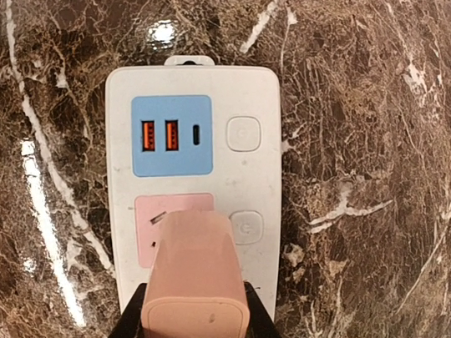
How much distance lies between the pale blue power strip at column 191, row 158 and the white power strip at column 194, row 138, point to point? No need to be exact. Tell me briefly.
About 0.01 m apart.
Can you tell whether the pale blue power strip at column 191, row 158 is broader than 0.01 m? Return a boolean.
true
